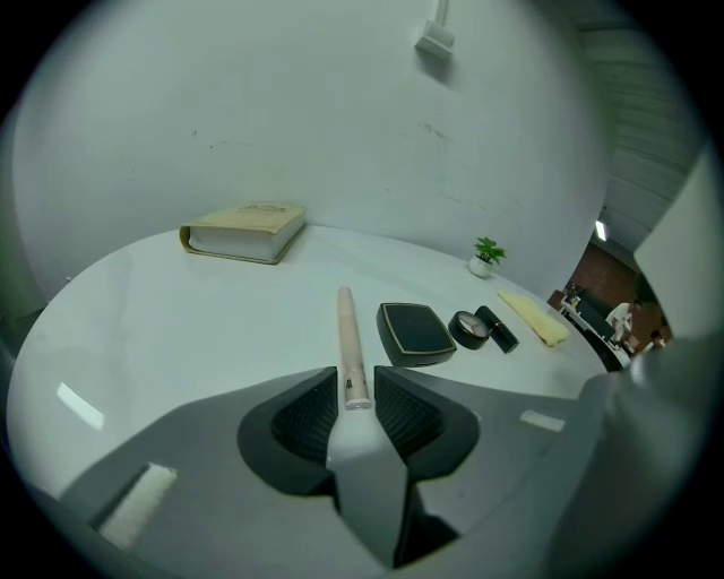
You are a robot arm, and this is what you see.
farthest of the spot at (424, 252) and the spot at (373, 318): the spot at (424, 252)
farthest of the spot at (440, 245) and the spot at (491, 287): the spot at (440, 245)
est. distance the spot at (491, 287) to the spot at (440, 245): 0.225m
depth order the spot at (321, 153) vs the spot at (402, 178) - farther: the spot at (402, 178)
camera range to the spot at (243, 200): 0.350m
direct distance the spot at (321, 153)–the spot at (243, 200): 0.222m
